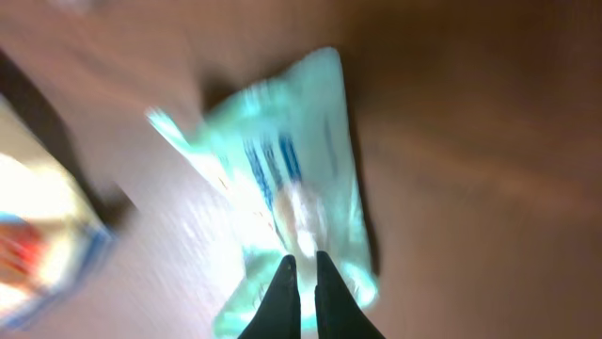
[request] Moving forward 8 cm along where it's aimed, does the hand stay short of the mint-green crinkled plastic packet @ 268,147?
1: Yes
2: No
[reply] 2
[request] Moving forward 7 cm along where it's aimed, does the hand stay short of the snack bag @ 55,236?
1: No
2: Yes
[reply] 1
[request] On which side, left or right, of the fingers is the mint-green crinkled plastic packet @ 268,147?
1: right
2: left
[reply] 2
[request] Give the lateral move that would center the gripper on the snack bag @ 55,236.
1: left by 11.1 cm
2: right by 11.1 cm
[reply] 1
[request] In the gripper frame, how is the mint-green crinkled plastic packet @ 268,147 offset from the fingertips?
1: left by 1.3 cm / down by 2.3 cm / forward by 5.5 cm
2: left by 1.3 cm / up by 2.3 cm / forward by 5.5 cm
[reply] 2
